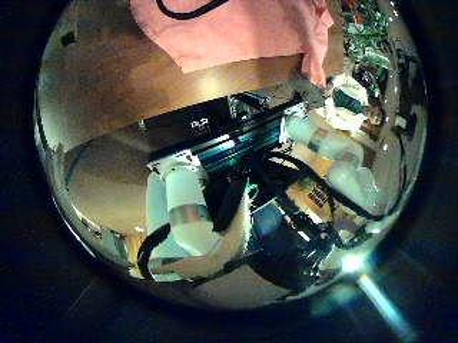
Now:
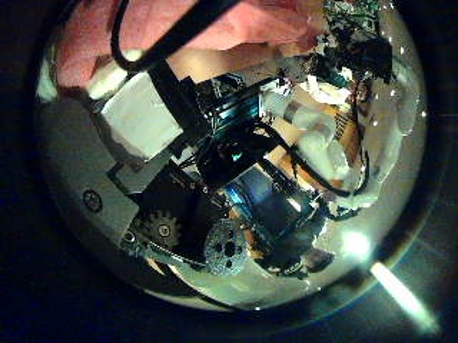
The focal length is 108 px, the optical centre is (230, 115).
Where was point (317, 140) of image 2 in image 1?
[347, 170]
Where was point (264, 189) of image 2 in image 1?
[272, 222]
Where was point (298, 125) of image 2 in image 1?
[325, 153]
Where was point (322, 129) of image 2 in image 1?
[351, 157]
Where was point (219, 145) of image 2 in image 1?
[231, 171]
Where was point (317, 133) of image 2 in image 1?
[346, 162]
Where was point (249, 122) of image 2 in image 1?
[268, 148]
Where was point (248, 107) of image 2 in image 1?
[269, 132]
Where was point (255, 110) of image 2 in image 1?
[275, 136]
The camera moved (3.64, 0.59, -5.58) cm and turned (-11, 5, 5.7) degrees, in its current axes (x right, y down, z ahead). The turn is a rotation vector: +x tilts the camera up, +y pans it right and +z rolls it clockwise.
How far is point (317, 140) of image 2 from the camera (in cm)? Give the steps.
Match in image 1: (347, 170)
Lens distortion: too large to triangulate
Estimated depth ≈ 25.7 cm
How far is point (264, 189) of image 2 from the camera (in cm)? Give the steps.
Match in image 1: (272, 222)
Lens distortion: too large to triangulate
Estimated depth ≈ 66.0 cm
